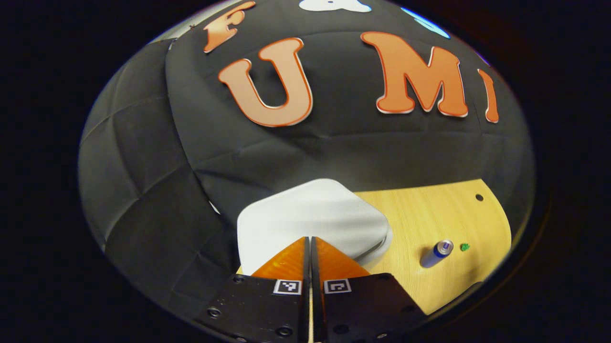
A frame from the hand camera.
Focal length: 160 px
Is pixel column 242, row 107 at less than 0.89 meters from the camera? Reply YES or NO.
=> YES
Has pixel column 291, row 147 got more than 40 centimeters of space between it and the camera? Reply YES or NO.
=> YES
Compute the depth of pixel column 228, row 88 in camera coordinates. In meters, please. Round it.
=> around 0.41 meters
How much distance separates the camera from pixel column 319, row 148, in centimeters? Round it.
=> around 51 centimeters
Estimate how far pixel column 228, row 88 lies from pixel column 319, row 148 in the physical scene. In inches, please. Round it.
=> around 16 inches
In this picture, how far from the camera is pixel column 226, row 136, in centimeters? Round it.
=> around 52 centimeters
